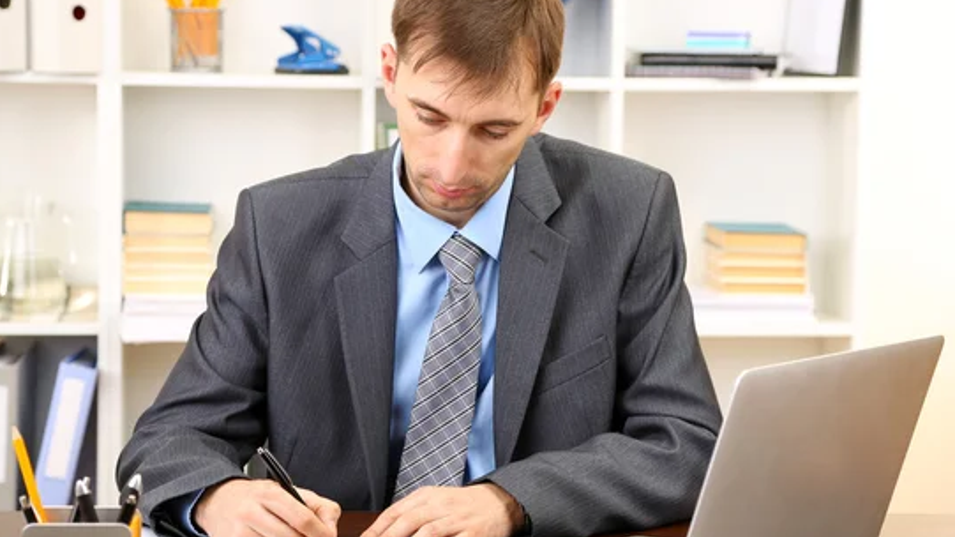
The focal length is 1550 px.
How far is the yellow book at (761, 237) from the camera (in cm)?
313.7
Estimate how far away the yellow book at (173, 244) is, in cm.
304.1
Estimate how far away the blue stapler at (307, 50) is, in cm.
308.2
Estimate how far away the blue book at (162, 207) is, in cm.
314.6
